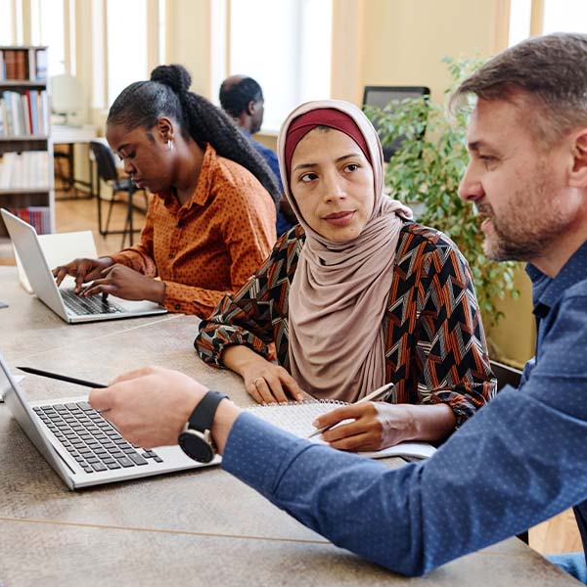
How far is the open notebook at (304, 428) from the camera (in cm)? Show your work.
Opposite edges: (251, 406), (433, 453)
True size ≈ 30.6 cm
Apparent size = √((433 − 251)² + (453 − 406)²) = 188 px
Focal length ≈ 900 px
Depth = focal length × true size ÷ apparent size = 900 × 30.6 ÷ 188 = 146.5 cm
